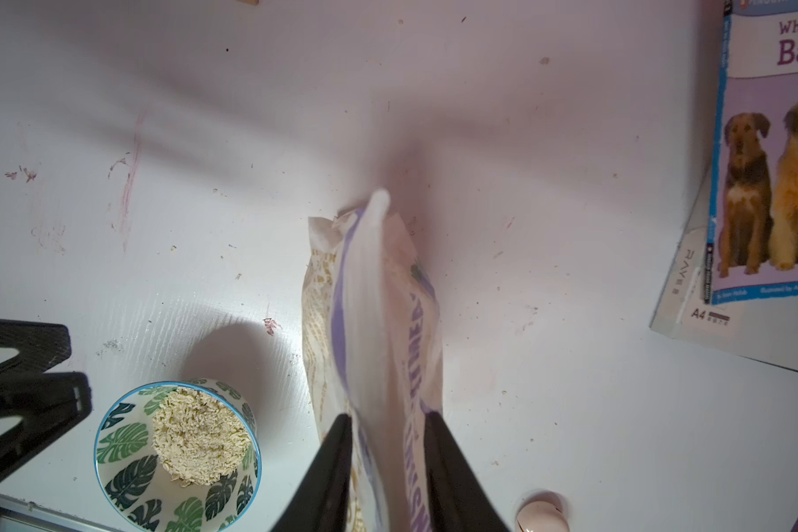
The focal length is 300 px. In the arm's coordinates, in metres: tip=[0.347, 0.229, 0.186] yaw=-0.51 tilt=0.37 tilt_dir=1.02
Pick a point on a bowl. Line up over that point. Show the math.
Bowl: pixel (154, 503)
Going straight down, the gripper lands at: (386, 431)
Error right in the picture ≈ -0.184 m
Error up in the picture ≈ -0.145 m
Picture right, in the arm's axes = (cos(yaw), sin(yaw)) = (cos(-0.51), sin(-0.51)) = (0.873, -0.488)
Picture up, in the arm's axes = (-sin(yaw), cos(yaw)) = (0.488, 0.873)
Move = error right * picture right + error up * picture up = -0.184 * (0.873, -0.488) + (-0.145) * (0.488, 0.873) = (-0.231, -0.037) m
New position = tip + move = (0.347, 0.229) + (-0.231, -0.037) = (0.116, 0.192) m
Length of the move = sqrt((-0.231)^2 + (-0.037)^2) = 0.234 m
Lined up to begin with (within 0.02 m)? 0.234 >= 0.02, so no
